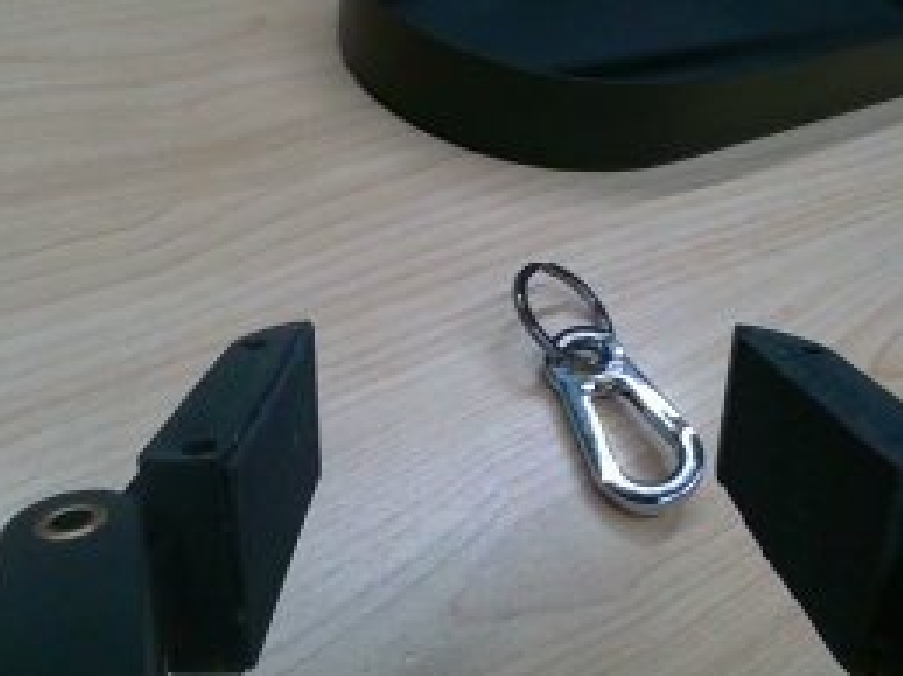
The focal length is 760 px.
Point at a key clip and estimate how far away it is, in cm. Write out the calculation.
Position in the image: (593, 373)
Opposite edges: (516, 278), (677, 503)
Apparent size = √((677 − 516)² + (503 − 278)²) = 277 px
Real size ≈ 6.3 cm
Distance = focal length × real size ÷ apparent size = 760 × 6.3 ÷ 277 = 17.3 cm
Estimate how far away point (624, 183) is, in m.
0.236
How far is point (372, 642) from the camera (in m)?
0.134
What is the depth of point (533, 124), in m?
0.226
